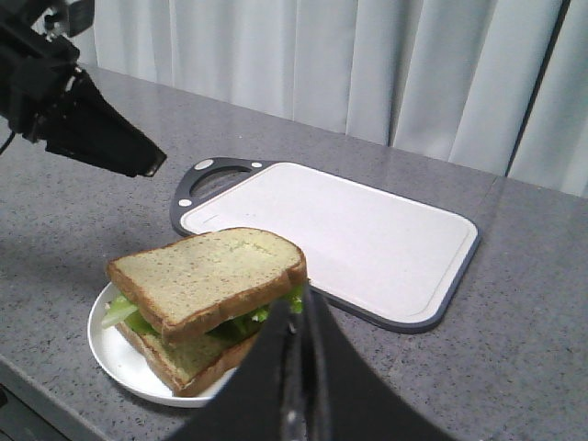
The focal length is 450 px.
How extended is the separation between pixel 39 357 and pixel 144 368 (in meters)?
0.085

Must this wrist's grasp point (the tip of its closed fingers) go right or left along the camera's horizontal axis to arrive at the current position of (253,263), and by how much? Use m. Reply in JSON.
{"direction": "left", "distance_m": 0.034}

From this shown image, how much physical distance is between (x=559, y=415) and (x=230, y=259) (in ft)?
0.909

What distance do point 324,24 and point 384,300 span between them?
0.524m

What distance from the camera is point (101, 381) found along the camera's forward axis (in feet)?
1.109

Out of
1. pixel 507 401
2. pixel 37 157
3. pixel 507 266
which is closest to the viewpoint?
pixel 507 401

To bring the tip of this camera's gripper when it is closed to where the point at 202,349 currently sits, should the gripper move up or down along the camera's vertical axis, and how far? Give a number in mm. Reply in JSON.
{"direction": "down", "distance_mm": 73}

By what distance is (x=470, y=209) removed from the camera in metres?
0.615

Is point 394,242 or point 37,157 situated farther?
point 37,157

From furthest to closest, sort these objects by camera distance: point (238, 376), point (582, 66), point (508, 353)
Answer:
point (582, 66), point (508, 353), point (238, 376)

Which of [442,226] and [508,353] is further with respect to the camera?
[442,226]

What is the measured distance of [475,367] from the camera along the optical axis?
14.70 inches

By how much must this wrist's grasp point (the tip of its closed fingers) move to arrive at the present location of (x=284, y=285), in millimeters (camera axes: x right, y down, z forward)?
(-8, 27, 238)

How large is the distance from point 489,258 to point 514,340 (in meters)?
0.128

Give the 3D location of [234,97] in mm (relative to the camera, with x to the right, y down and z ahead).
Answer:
(-118, -233, 943)

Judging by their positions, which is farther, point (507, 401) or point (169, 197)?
point (169, 197)

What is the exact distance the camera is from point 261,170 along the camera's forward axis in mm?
661

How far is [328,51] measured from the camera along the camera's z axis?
0.783 m

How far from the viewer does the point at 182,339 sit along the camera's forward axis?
0.972 ft

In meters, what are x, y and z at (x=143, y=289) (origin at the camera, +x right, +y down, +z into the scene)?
(-0.107, 0.058, 0.331)

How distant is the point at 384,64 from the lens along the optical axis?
2.431 ft

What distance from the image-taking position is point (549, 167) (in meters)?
0.684

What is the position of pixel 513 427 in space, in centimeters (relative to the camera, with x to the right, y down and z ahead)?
(15.9, 15.6, 32.8)

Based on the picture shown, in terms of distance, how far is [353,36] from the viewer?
0.754 metres

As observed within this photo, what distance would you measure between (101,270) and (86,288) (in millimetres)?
27

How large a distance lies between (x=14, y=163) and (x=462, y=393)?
2.055 feet

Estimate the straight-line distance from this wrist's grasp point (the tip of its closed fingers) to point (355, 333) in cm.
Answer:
29.7
